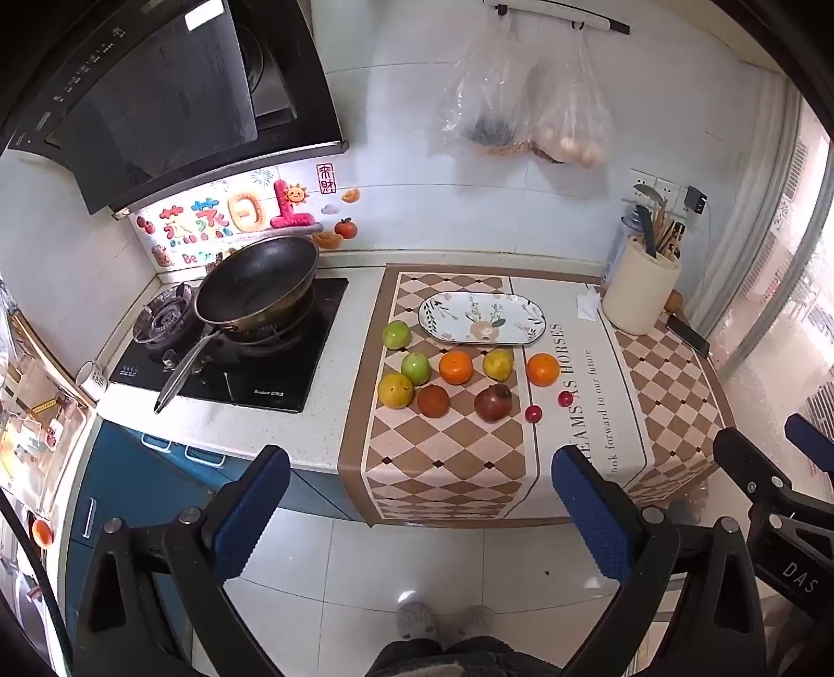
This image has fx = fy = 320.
Held up at the same distance, which would hide a smaller area of the wall behind it, the yellow fruit at (395,391) or the oval floral plate at (450,316)?
[1] the yellow fruit
[2] the oval floral plate

1

If only a small patch of counter is free, is the oval floral plate at (450,316) the worse one to put there rather than the brown fruit at (493,403)?
[1] yes
[2] no

1

